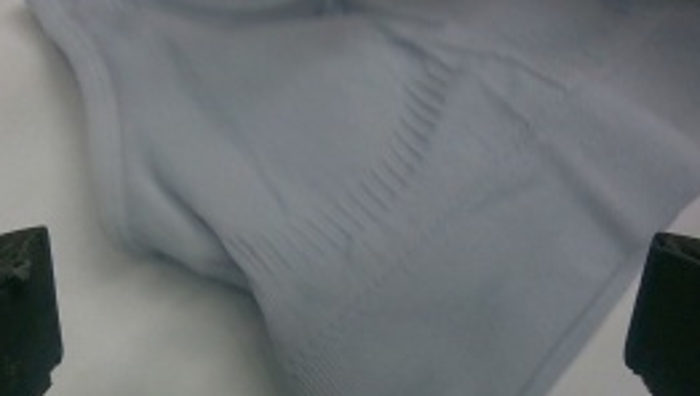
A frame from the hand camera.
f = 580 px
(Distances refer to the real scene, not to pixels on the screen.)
Straight-line distance, the point at (586,41) to the point at (1,271): 11in.
As for the point at (1,271) and the point at (268,354), the farther away is the point at (268,354).
Seen from the camera, the point at (586,41) lies at a depth of 11in.
From the lens, the point at (487,116) is about 9in away.
The z-distance from the camera to the point at (442,148) is 8in.
The point at (503,287) sits 8in from the camera.
